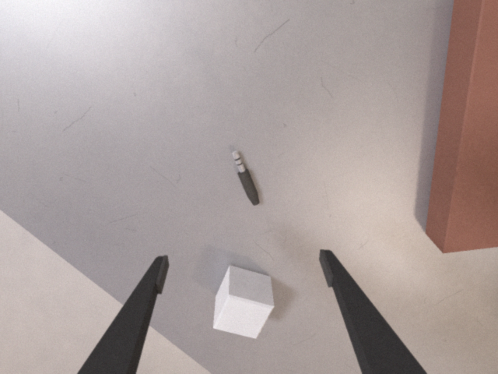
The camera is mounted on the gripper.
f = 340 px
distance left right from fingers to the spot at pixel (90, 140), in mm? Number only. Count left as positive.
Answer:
90
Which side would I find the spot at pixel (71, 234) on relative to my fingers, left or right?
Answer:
left
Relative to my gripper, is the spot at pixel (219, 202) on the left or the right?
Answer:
left
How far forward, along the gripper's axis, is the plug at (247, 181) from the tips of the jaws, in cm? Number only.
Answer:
7.6
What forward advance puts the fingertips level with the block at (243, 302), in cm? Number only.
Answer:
5.0
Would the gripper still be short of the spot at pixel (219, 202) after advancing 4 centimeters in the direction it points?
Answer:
yep
